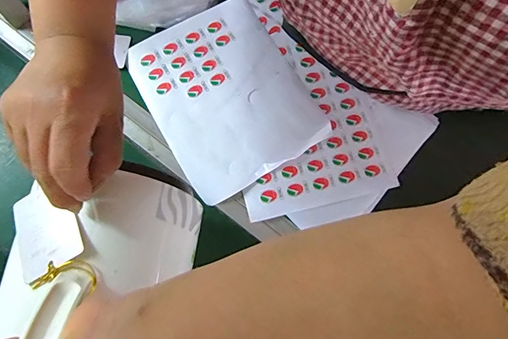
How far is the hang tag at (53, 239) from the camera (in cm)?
28.3
